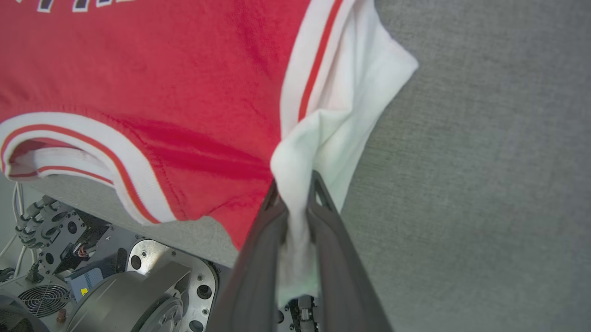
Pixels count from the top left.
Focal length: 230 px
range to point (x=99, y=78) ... 13.7 cm
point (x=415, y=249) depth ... 13.0 cm
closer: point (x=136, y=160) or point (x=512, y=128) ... point (x=512, y=128)
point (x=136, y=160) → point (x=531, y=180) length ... 22.3 cm
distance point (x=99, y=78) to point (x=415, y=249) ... 22.0 cm
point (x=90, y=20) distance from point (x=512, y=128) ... 25.3 cm
